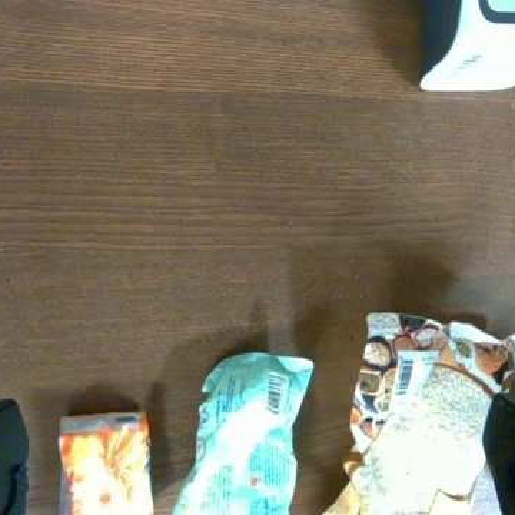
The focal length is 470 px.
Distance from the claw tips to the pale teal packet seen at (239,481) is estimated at 21.9 cm.
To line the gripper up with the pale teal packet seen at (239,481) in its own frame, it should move 1.2 cm left and 17.8 cm down.
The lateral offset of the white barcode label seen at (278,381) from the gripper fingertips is 1.2 cm right.
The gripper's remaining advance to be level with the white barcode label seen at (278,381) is 15.6 cm.
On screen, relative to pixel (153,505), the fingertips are higher.
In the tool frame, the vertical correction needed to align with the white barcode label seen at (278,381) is 12.4 cm down.
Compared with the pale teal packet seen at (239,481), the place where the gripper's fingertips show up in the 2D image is higher.
